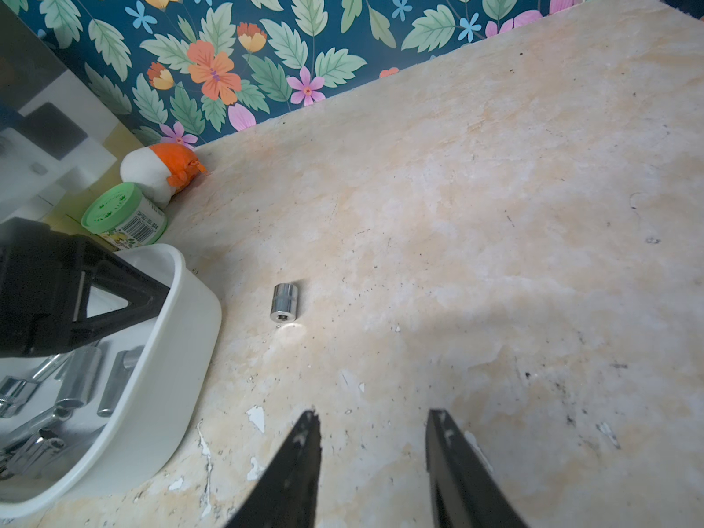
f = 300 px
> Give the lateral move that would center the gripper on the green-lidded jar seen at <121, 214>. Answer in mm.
left by 275
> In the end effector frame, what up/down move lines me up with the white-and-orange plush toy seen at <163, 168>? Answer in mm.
up by 15
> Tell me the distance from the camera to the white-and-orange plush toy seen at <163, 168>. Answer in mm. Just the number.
378
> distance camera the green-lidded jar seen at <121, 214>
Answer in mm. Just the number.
332
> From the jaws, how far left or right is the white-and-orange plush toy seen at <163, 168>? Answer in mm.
left by 260
